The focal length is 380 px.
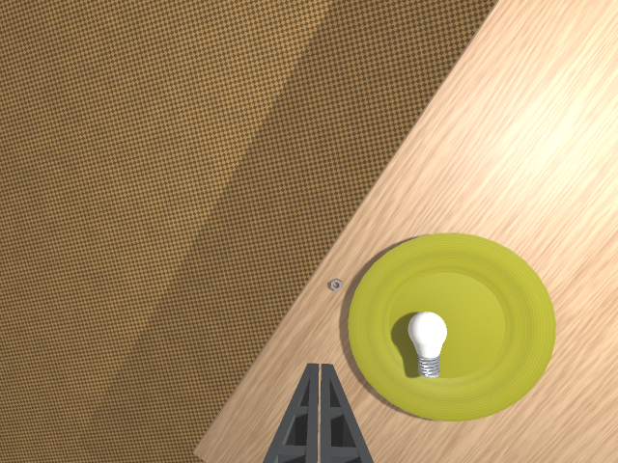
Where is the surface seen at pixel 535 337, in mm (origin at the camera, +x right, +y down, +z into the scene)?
(264, 123, 448)

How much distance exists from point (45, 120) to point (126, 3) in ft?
1.680

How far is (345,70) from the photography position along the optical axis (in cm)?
121.1

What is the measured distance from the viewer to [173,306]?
1.433m

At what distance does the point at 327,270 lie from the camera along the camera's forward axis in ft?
1.605

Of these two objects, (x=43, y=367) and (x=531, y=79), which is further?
(x=43, y=367)

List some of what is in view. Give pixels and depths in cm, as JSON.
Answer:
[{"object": "bulb", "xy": [428, 341], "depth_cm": 43.4}, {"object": "nut", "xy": [336, 287], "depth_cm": 48.5}, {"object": "plate", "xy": [477, 317], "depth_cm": 46.4}]

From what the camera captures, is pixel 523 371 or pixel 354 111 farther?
pixel 354 111

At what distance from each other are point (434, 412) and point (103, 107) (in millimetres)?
1413

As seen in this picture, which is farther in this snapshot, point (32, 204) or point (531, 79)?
point (32, 204)

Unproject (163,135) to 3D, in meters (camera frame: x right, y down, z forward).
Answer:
(-0.507, -0.335, 1.339)

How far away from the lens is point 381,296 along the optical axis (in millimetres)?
473

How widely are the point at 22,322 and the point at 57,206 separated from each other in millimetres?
518

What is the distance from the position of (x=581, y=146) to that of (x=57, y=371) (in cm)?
187.0

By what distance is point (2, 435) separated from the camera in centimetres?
166.0

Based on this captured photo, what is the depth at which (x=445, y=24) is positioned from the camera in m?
1.146

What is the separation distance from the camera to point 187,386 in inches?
58.06

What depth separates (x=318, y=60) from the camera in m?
1.219
